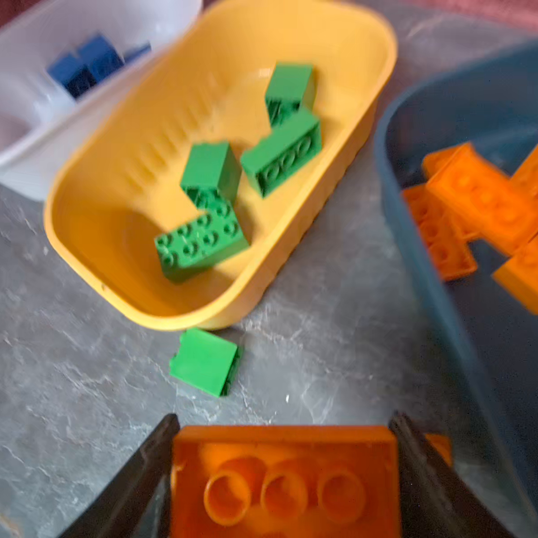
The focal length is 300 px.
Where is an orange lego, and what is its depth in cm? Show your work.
Pixel: (287, 480)
Opposite edges: (171, 481), (398, 481)
Size in the image = 398 − 171 = 227 px
Actual size ≈ 5.9 cm
Depth = focal length × actual size / size in the image = 300 × 5.9 / 227 = 7.8 cm
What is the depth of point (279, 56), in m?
0.273
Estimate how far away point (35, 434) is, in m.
0.215
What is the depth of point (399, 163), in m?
0.217
